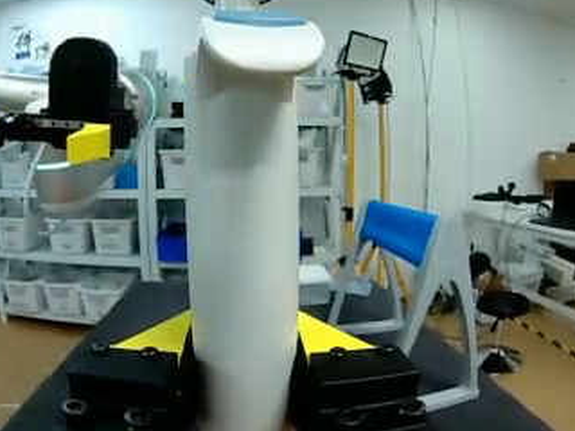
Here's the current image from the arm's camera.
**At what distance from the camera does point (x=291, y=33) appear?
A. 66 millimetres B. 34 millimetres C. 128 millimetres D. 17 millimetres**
A

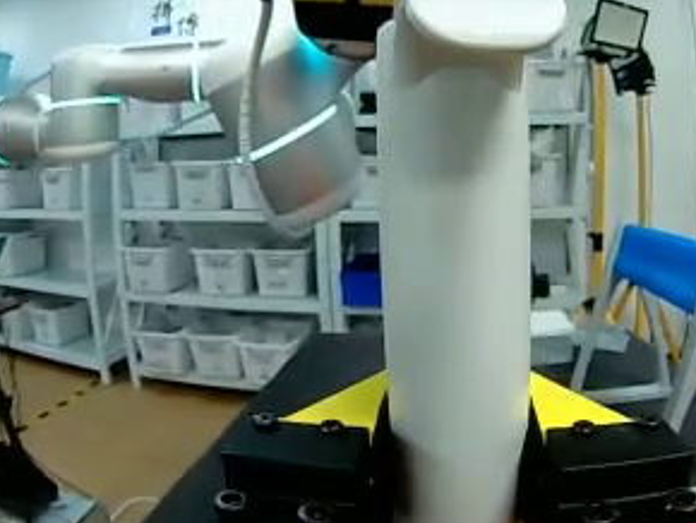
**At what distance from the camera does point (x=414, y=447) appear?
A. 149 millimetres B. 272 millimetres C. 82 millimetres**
C

